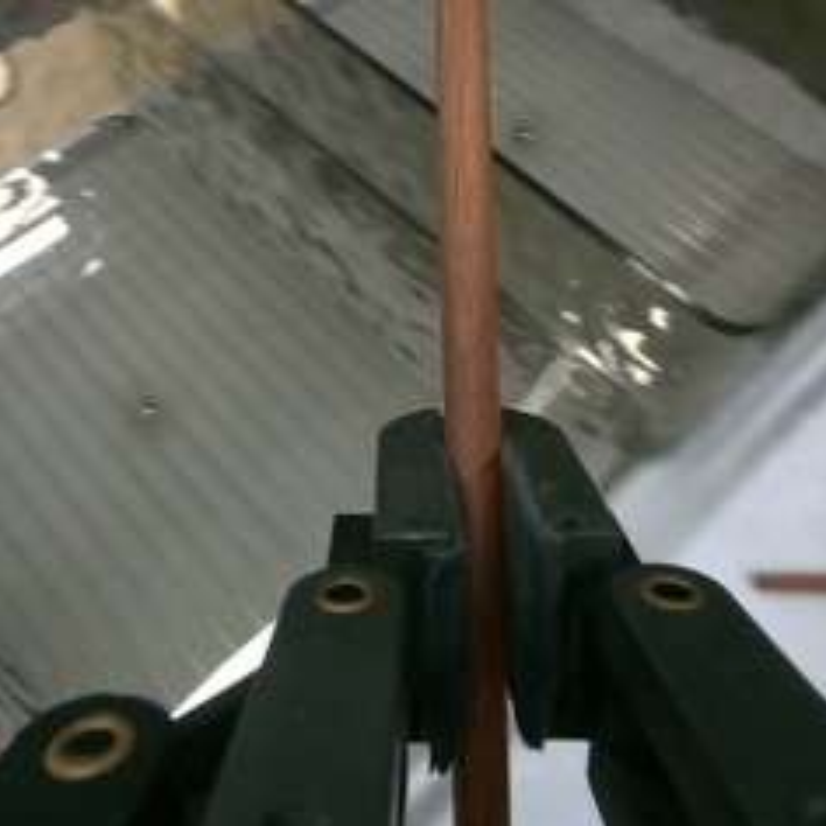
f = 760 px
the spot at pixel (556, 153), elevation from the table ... 0 centimetres.
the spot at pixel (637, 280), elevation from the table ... 7 centimetres.
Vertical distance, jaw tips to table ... 12 centimetres.
